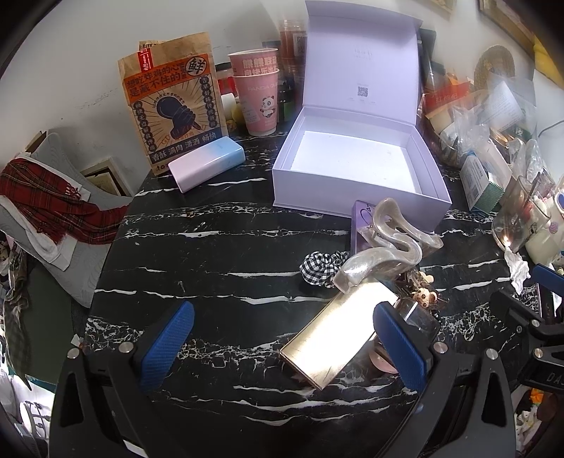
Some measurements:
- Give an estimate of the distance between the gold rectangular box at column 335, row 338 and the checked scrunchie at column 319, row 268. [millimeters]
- About 66 millimetres.
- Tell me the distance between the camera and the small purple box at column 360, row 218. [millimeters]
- About 220 millimetres.
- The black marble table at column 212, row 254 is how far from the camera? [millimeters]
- About 244 millimetres.
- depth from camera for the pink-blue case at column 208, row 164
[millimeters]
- About 304 millimetres.
